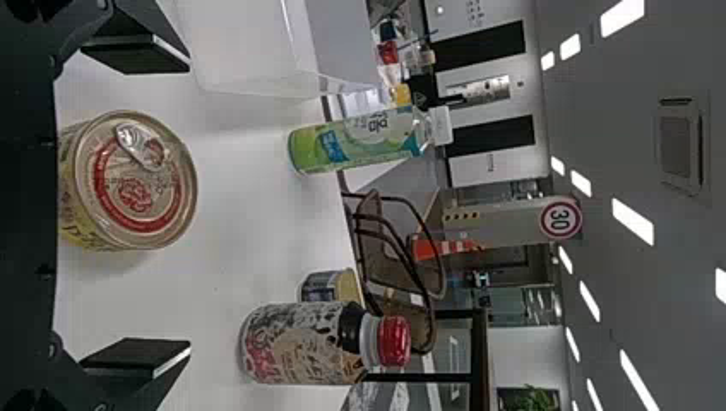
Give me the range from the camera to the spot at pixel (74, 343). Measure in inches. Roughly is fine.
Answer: Close to 7 in.
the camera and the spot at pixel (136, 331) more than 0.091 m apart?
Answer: Yes.
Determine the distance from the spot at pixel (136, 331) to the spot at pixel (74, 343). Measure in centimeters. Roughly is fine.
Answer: I'd say 3 cm.
